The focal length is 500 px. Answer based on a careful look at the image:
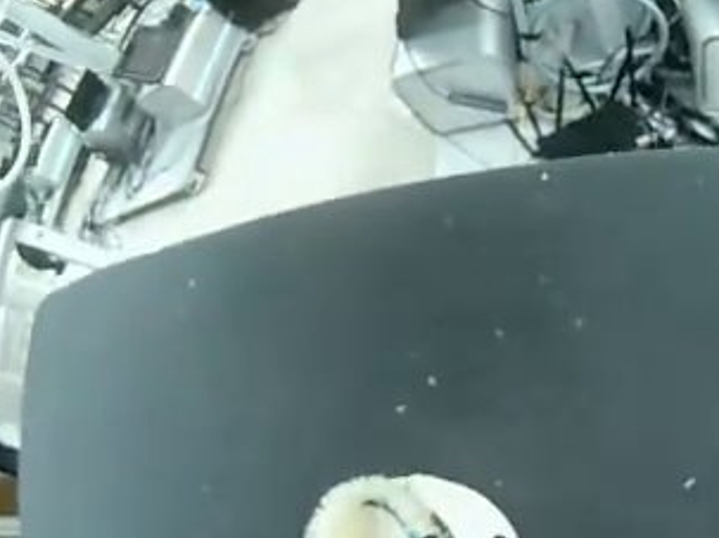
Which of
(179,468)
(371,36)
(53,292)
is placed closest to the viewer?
(179,468)

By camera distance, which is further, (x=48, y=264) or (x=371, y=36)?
(x=371, y=36)

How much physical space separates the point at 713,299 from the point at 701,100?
0.843m

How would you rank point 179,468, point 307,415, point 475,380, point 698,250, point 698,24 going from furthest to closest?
point 698,24 > point 179,468 > point 307,415 > point 475,380 > point 698,250

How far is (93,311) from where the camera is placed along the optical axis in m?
0.413

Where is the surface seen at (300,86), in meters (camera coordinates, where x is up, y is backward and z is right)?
(0.630, -1.645, -0.224)

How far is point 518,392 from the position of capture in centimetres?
17.9

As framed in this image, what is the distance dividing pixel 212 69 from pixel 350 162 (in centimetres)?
88.3

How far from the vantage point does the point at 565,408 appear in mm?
167

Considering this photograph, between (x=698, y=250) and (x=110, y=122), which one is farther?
(x=110, y=122)

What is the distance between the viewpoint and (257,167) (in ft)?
5.242

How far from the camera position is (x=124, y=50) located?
1617mm

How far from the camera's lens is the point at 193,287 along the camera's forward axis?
32.2 cm

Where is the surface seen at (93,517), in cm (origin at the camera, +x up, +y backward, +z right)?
(-18.5, -33.7, -23.2)

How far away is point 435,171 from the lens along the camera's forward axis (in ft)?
3.509

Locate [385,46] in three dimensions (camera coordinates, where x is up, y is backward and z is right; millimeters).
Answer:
(710, -1483, 49)

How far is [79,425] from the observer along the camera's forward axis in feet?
1.251

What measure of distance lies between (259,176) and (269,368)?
4.548 ft

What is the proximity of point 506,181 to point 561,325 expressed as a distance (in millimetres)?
72

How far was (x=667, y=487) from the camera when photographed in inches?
5.34

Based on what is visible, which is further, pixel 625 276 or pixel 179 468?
pixel 179 468

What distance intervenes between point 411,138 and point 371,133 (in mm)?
141

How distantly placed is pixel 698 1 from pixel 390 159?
82.0 cm
